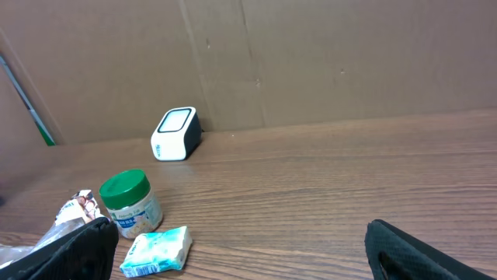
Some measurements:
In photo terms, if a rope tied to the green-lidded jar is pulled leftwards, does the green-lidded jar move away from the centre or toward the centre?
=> Away from the centre.
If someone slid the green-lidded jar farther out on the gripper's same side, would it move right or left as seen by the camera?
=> Left.
